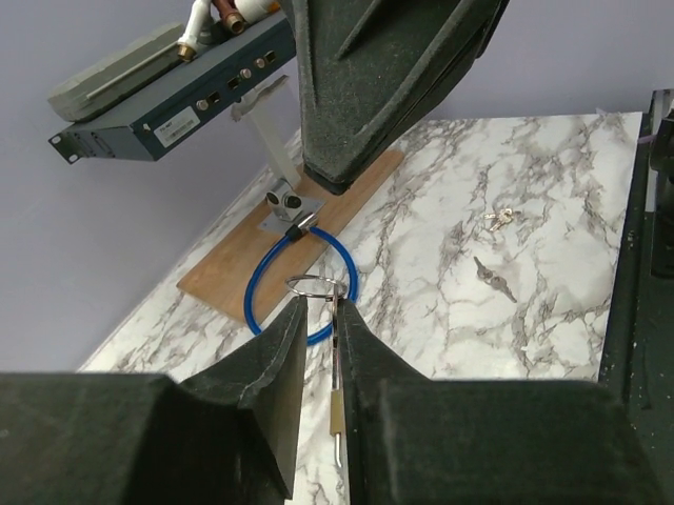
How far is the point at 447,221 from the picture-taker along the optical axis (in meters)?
0.640

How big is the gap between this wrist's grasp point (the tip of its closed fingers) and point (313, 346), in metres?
0.420

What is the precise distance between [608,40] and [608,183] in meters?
0.264

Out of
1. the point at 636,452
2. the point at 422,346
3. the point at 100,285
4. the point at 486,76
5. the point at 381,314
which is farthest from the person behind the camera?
the point at 486,76

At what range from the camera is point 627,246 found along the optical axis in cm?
50.3

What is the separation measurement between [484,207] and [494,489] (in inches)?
25.46

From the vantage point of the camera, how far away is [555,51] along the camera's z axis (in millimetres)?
705

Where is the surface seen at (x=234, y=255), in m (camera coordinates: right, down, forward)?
(-0.190, -0.004, 0.742)

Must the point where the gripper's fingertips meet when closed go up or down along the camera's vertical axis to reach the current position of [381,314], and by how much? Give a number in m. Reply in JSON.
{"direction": "down", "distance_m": 0.057}

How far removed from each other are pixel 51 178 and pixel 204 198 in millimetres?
285

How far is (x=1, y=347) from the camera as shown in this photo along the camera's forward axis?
0.597 m

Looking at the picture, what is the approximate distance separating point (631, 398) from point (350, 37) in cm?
43.7

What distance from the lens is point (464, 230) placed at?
61.2 cm

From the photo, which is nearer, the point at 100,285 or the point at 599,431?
the point at 599,431

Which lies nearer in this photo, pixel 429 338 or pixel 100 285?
pixel 429 338

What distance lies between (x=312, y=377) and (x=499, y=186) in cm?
41.4

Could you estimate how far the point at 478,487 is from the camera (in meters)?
0.029

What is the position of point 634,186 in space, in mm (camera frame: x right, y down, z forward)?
(409, -98, 566)

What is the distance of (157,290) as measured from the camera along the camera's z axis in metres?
0.766

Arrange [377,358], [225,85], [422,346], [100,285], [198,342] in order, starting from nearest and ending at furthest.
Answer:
[377,358] < [225,85] < [422,346] < [198,342] < [100,285]

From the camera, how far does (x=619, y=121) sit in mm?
671

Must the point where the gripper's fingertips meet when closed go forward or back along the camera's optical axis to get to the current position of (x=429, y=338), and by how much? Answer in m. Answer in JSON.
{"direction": "forward", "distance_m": 0.358}

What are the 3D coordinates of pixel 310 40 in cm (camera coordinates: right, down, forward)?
(-0.8, -5.9, 11.2)

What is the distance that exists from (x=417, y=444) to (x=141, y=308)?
80.4 centimetres

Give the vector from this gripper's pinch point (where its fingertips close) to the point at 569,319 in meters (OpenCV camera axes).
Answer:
(0.266, 0.051, 0.314)

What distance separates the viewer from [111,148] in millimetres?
488

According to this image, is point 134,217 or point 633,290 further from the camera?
point 134,217
